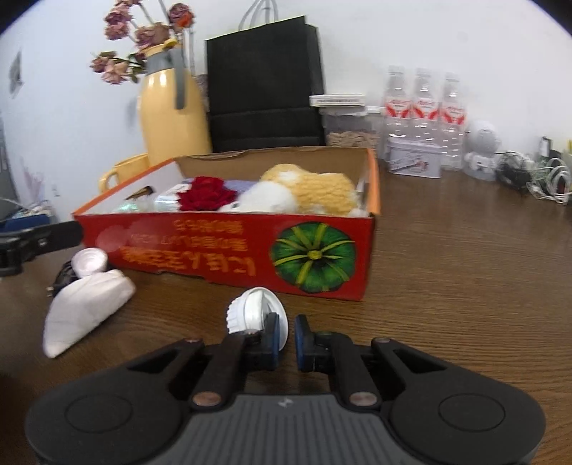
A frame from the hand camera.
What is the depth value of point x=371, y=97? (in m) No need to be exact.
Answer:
0.51 metres
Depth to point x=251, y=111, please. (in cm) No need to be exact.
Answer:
51 centimetres
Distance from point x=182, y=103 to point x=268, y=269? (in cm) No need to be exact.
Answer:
40 centimetres
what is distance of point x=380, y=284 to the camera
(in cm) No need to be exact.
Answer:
21 centimetres
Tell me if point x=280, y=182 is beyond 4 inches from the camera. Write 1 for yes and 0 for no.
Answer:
1
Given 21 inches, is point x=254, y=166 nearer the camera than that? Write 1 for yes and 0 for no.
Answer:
1
